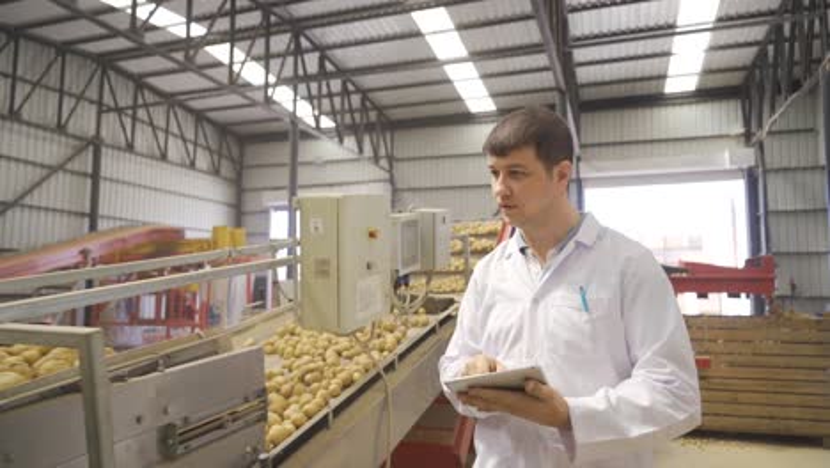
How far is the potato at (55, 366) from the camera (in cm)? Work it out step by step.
Edge pixels: (36, 372), (70, 363)
Real span ≈ 11.1 cm
Apparent span = √((70 - 36)² + (372 - 363)²) = 35 px
Focal length ≈ 530 px
Distance = focal length · real span / apparent span = 530 · 11.1 / 35 = 168.1 cm
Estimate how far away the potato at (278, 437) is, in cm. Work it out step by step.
Edge pixels: (267, 445), (293, 426)
Real span ≈ 10.4 cm
Apparent span = √((293 - 267)² + (445 - 426)²) = 32 px
Distance = focal length · real span / apparent span = 530 · 10.4 / 32 = 172.2 cm
